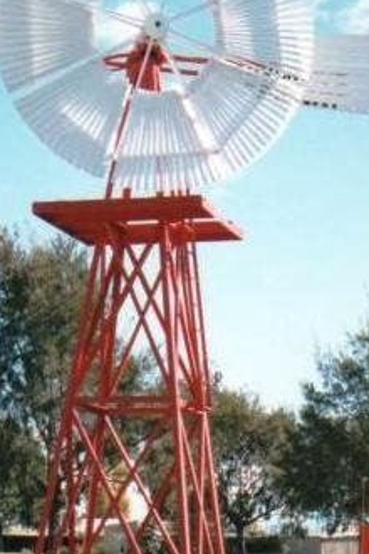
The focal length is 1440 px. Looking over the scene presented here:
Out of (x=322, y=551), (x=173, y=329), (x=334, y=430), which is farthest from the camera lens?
(x=322, y=551)

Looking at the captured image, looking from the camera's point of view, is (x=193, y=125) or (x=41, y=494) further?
(x=41, y=494)

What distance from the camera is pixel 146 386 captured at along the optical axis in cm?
3606

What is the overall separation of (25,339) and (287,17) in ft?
61.1

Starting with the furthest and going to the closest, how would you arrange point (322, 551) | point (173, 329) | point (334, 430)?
point (322, 551) > point (334, 430) > point (173, 329)

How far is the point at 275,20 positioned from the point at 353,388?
14517mm

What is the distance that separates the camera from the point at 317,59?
61.5 feet

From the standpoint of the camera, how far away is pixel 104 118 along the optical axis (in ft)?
60.9

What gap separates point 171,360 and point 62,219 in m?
2.26

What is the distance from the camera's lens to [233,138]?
59.5 feet

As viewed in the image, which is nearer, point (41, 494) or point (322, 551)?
point (41, 494)

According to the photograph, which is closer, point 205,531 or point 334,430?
point 205,531

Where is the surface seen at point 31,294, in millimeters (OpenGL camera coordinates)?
(-3754, -432, -35373)

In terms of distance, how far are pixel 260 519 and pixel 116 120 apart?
182 ft

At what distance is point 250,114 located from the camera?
18191mm

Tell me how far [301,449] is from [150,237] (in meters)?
13.9

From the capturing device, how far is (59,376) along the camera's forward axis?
35.0m

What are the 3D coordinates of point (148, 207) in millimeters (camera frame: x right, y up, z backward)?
(-438, 844, -17584)

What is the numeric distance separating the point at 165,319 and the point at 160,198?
1515mm

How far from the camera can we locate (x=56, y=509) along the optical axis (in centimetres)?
3575

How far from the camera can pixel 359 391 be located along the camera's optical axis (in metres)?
31.2

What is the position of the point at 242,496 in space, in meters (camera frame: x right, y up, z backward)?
(2.86, -10.84, -71.11)

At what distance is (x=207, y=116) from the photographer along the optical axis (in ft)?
59.8
